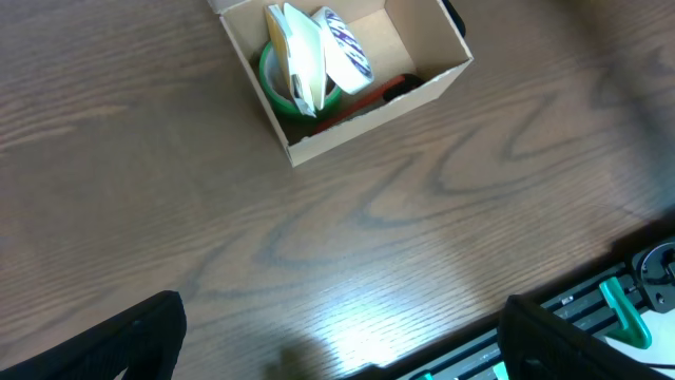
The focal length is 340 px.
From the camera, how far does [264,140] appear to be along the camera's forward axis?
1.283 ft

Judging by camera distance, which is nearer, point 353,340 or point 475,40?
point 353,340

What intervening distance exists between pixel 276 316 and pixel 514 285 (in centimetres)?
27.1

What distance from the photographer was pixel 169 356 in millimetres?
89

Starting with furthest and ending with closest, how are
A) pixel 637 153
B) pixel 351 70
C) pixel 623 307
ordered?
pixel 637 153 > pixel 623 307 > pixel 351 70

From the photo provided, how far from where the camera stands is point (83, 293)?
0.360 meters

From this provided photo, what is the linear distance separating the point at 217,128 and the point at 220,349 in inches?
9.55

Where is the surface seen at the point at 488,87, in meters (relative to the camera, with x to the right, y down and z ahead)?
(0.182, -0.127, 0.417)

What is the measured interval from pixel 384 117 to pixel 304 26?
127 millimetres

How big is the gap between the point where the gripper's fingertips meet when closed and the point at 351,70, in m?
0.282

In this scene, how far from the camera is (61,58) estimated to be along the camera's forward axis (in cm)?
38.7

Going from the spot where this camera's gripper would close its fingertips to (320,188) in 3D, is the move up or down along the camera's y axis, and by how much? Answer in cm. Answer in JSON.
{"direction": "up", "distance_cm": 3.6}

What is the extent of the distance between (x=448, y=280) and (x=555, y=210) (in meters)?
0.155

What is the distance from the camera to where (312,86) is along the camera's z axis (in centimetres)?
31.4

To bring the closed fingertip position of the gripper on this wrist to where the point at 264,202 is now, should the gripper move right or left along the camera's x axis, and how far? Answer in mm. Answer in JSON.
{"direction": "left", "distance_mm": 84}

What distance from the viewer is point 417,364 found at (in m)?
0.374

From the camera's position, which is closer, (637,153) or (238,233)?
(238,233)

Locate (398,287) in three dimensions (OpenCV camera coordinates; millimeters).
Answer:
(65, 108, 382)

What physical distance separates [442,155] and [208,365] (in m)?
0.348

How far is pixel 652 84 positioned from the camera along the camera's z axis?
0.432 meters

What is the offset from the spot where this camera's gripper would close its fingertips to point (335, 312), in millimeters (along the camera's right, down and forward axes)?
(-4, 100, 280)

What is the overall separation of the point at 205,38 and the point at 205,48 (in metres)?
0.012

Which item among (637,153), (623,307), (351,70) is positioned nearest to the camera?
(351,70)

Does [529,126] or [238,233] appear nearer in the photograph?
[238,233]

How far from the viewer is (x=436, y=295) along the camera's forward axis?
0.384 m

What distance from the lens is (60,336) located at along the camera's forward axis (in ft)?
1.161

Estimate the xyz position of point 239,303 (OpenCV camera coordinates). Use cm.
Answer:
(-10.8, 12.2, 37.0)
